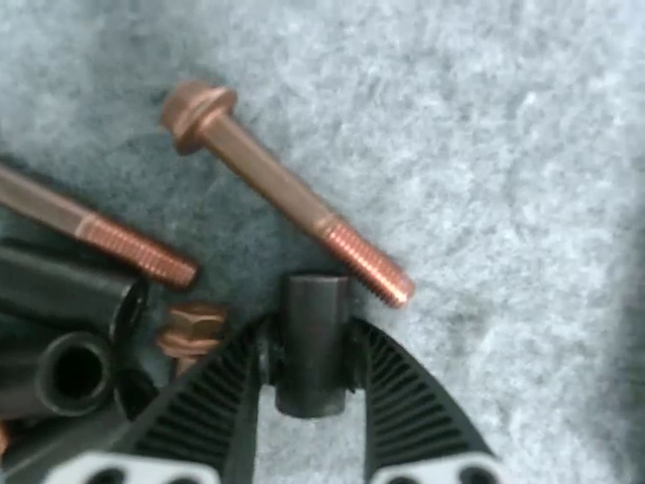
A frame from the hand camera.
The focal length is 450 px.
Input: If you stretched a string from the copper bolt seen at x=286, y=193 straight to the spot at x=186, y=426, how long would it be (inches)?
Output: 2 inches
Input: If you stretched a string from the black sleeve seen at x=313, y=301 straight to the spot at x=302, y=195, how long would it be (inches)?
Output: 1 inch
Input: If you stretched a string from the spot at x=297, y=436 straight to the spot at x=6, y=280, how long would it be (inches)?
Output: 3 inches
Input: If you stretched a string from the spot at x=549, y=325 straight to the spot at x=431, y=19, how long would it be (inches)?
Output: 3 inches
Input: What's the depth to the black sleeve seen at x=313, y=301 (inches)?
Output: 4 inches
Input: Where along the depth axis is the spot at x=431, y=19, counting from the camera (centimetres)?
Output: 11 centimetres
